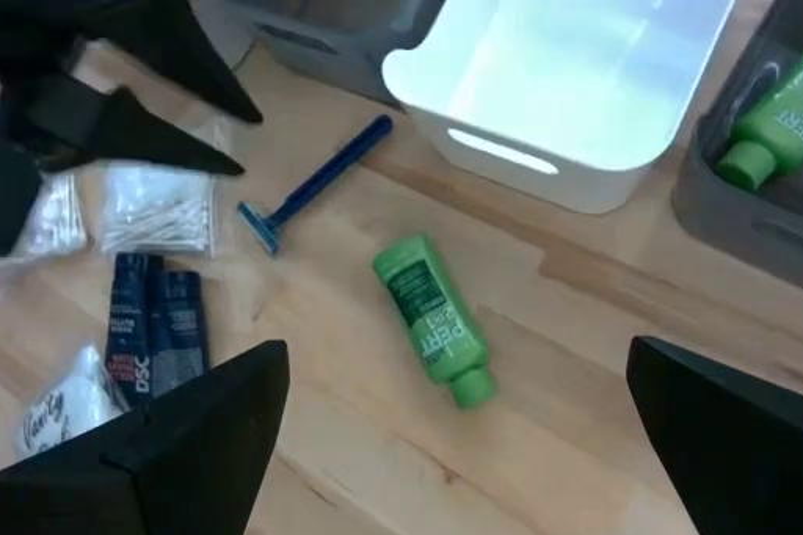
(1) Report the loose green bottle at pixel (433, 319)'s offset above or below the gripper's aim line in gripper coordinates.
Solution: The gripper should go 6.0 centimeters down.
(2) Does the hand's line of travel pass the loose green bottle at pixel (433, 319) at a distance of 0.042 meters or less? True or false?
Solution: False.
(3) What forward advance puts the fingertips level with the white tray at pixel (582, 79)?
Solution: 23.5 centimeters or so.
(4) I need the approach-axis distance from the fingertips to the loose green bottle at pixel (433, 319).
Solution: I'd say 15.2 centimeters.
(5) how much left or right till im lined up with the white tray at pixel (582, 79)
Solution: Should be 8.5 centimeters right.
